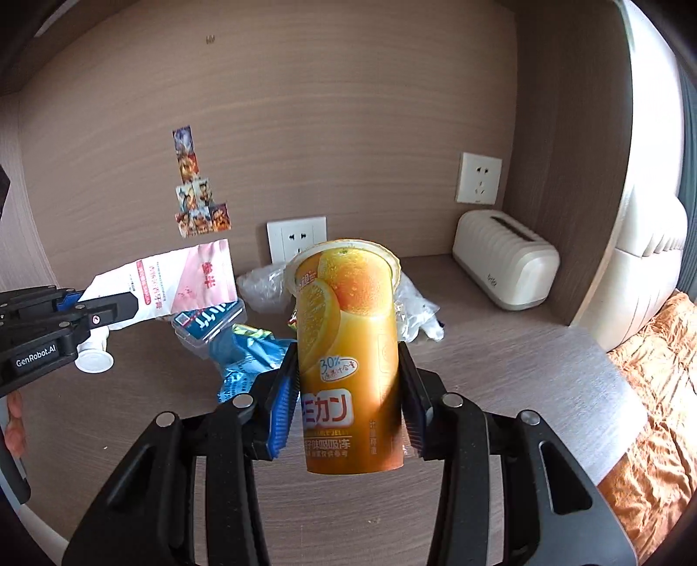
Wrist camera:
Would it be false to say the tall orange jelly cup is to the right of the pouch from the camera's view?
no

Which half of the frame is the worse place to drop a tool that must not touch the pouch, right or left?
left

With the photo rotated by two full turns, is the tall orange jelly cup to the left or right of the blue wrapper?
right

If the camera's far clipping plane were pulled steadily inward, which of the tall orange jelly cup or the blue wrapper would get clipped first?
the blue wrapper

